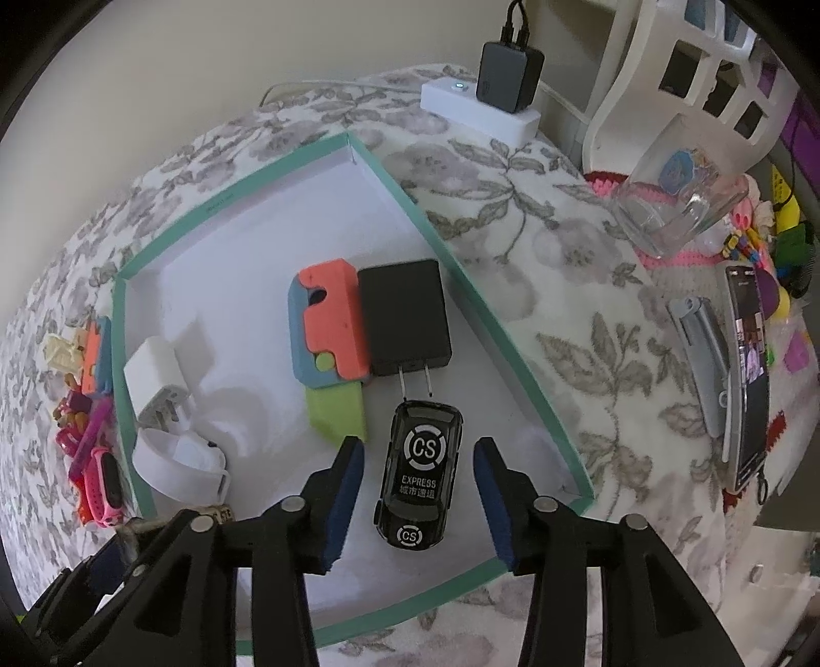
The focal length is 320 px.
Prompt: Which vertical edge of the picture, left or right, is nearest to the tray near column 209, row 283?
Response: left

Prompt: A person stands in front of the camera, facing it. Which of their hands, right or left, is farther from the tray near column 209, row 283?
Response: left

